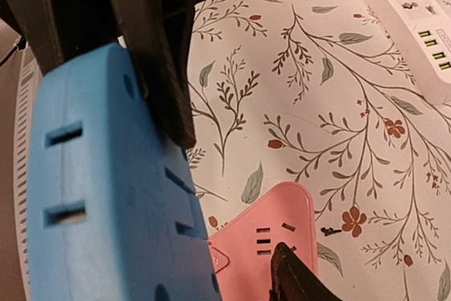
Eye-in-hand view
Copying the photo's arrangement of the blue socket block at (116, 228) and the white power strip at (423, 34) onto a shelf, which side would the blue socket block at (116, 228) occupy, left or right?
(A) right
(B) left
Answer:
B
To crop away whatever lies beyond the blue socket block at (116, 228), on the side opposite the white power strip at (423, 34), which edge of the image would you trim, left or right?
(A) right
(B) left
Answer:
B
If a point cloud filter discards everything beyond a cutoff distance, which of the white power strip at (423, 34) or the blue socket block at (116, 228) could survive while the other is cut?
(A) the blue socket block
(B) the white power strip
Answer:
A
